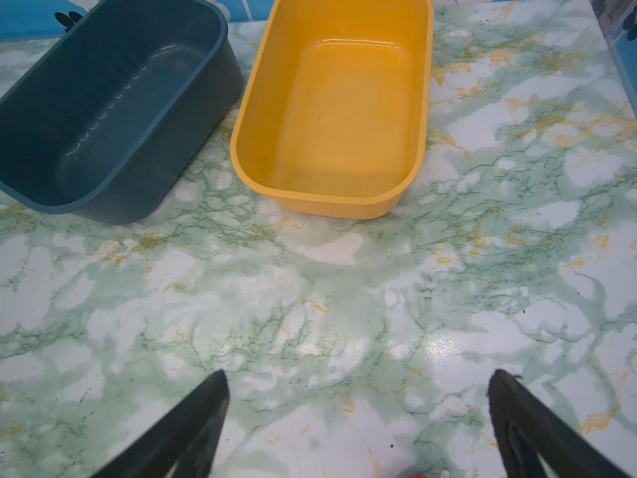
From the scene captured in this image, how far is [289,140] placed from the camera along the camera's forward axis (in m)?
0.301

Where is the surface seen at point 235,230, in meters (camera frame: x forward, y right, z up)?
(0.285, -0.081, 0.009)

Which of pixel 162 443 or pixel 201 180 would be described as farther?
pixel 201 180

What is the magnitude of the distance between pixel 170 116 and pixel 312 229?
15.9 centimetres

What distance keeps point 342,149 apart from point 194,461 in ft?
0.855

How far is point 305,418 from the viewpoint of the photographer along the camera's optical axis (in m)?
0.225

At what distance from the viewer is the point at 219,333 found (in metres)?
0.259

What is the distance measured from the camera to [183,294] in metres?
0.276

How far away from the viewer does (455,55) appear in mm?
299

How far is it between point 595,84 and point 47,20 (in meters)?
0.738

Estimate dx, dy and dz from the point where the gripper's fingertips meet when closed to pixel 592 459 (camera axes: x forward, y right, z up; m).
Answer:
(-0.048, 0.041, 0.007)

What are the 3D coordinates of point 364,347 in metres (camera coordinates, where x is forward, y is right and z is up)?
(0.229, 0.042, -0.087)

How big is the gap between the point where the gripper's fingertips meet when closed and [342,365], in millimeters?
144

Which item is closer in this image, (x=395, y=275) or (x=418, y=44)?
(x=395, y=275)

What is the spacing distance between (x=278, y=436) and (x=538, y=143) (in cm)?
35.6

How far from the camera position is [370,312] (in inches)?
9.28

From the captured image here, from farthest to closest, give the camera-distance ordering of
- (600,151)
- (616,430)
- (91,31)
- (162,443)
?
(91,31) → (600,151) → (616,430) → (162,443)

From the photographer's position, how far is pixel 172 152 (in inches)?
11.11

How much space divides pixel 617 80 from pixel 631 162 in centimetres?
9.9

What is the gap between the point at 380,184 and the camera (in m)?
0.266

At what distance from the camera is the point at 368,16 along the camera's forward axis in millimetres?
296

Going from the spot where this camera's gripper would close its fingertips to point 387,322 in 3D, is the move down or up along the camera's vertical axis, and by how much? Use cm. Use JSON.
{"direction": "down", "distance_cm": 2.0}

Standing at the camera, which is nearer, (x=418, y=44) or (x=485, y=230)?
(x=485, y=230)

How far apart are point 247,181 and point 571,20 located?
0.423 metres

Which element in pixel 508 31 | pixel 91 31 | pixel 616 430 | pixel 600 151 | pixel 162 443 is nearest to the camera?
pixel 162 443

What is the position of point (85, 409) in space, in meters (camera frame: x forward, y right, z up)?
(0.264, -0.196, -0.136)

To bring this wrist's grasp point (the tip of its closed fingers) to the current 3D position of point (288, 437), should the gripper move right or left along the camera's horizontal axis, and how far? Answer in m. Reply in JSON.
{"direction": "left", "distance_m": 0.036}
